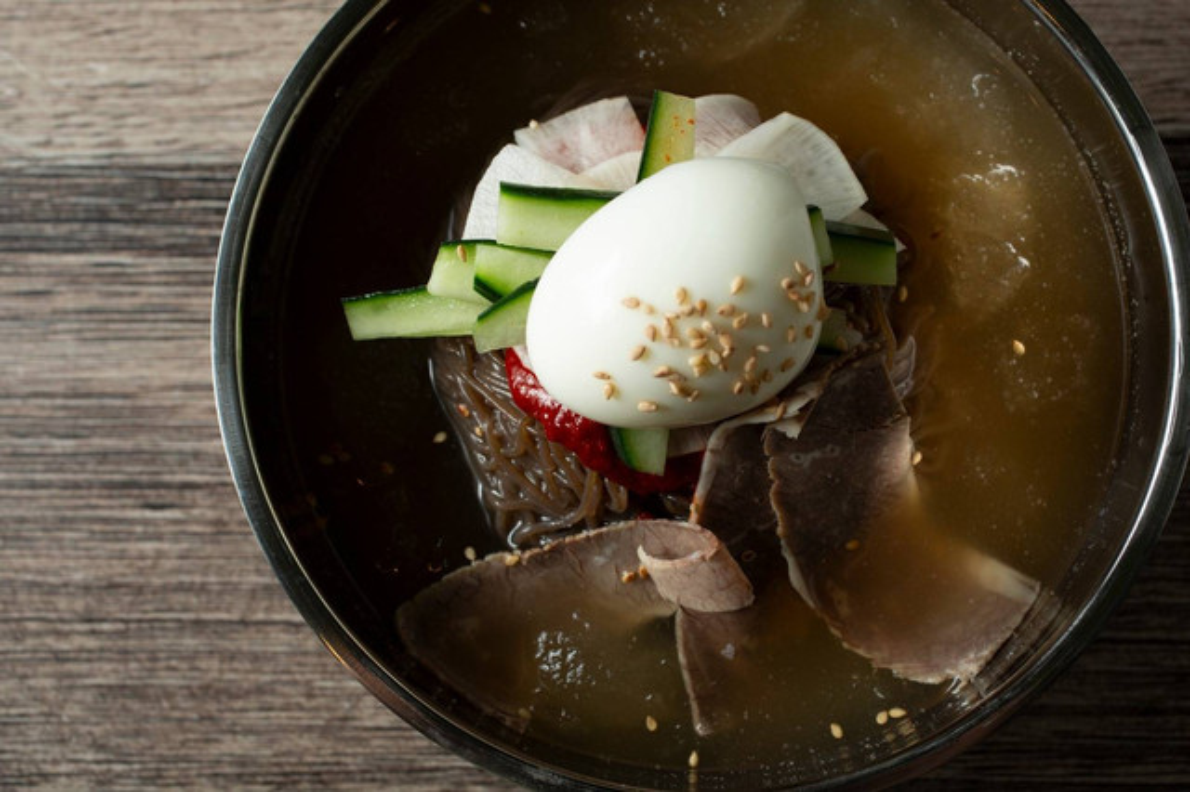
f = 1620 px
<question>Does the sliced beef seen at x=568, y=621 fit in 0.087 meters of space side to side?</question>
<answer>yes</answer>
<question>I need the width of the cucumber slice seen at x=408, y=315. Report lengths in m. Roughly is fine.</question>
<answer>0.01</answer>
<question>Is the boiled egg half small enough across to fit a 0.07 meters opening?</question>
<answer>yes</answer>
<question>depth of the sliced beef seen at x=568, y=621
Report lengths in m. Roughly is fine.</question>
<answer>0.31</answer>
